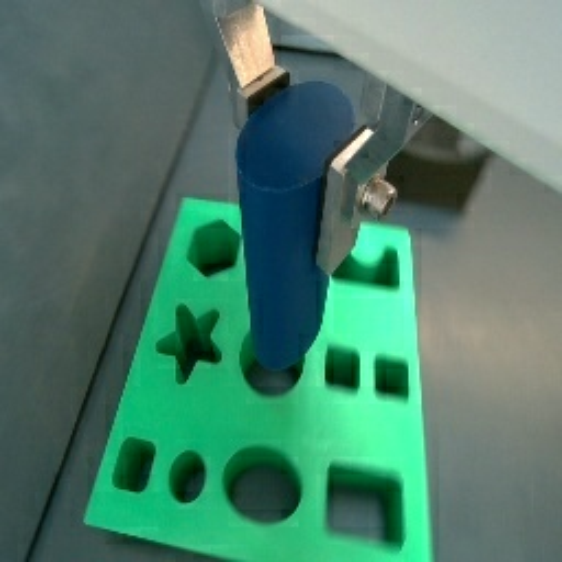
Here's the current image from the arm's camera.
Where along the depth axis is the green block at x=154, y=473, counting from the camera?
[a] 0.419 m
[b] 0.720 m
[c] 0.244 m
[c] 0.244 m
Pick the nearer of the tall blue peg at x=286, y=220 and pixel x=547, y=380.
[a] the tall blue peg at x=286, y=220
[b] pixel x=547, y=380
[a] the tall blue peg at x=286, y=220
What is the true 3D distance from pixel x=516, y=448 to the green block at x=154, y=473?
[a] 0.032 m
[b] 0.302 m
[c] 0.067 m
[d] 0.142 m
[b] 0.302 m
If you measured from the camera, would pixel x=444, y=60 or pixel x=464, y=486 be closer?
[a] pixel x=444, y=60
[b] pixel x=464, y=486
[a] pixel x=444, y=60
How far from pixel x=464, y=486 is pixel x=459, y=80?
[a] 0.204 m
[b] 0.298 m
[b] 0.298 m
